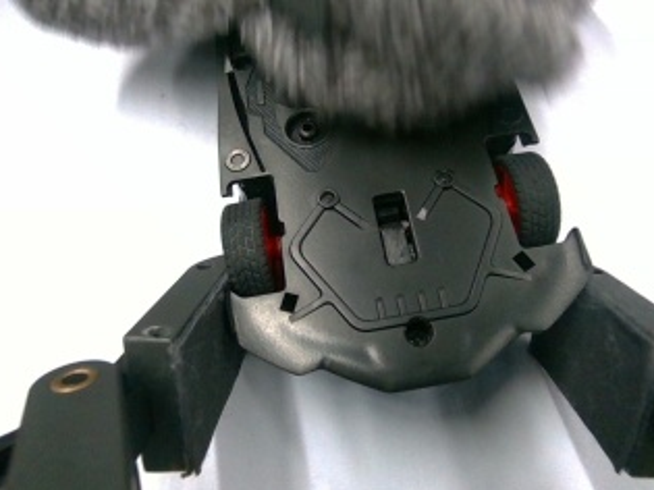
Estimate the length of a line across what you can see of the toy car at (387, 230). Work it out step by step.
Actual size: about 6.4 cm
Endpoints: (228, 208), (588, 259)
Apparent size = sqrt((588 - 228)^2 + (259 - 208)^2) = 364 px
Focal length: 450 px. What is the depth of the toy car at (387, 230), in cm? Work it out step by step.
Distance = focal length * actual size / apparent size = 450 * 6.4 / 364 = 7.9 cm
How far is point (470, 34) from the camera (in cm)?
8.6
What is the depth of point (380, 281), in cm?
7.5
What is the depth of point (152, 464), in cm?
6.8
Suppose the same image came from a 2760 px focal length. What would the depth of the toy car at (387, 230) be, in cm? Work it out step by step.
Distance = focal length * actual size / apparent size = 2760 * 6.4 / 364 = 48.5 cm
